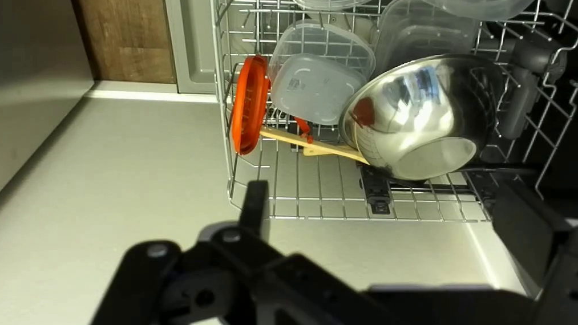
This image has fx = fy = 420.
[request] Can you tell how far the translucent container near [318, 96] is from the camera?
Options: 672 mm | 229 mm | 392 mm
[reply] 672 mm
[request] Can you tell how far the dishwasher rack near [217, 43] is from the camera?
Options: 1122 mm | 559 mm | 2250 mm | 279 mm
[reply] 559 mm
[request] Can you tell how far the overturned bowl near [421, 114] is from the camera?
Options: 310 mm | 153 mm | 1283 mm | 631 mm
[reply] 631 mm
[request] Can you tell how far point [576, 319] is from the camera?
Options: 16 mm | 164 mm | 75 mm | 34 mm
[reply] 75 mm
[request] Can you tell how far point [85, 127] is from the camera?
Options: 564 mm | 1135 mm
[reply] 1135 mm
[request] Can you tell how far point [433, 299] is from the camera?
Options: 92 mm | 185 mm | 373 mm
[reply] 92 mm
